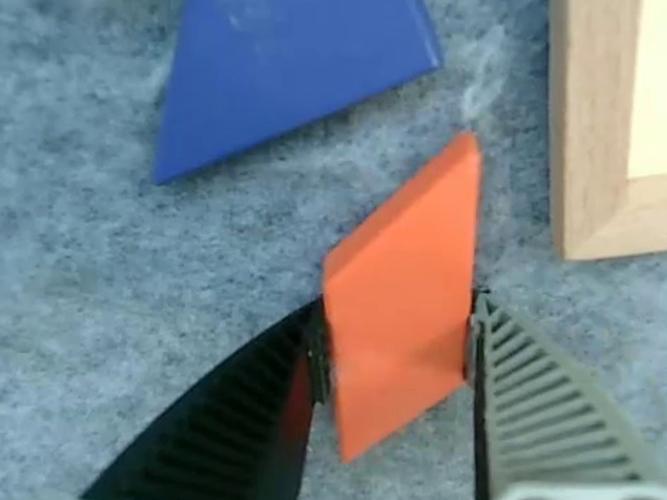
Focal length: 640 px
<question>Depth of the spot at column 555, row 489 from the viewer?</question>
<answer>0.076 m</answer>
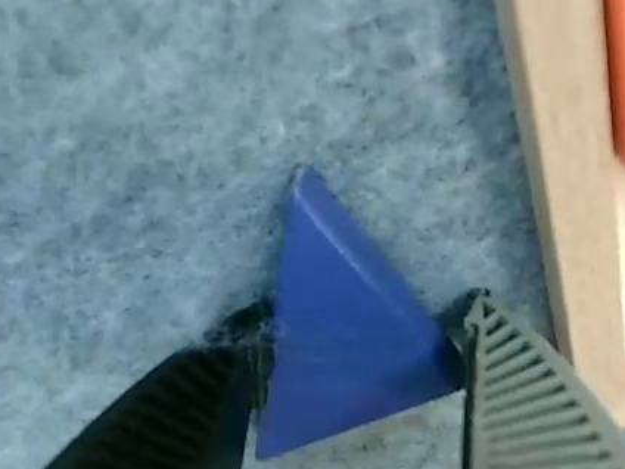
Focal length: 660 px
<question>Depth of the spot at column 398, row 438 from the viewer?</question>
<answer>0.142 m</answer>
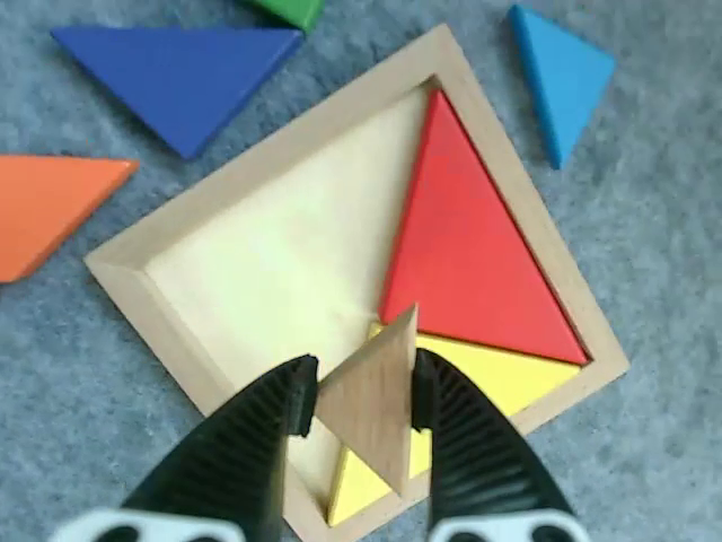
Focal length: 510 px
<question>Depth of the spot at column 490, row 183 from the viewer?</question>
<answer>0.149 m</answer>
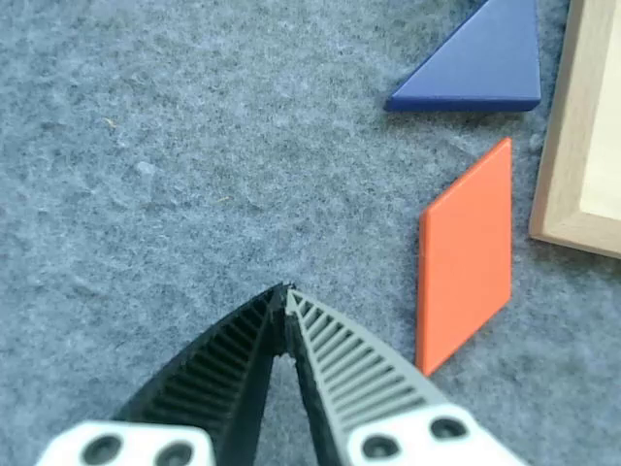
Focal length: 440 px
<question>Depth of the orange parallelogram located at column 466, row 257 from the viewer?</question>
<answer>0.127 m</answer>
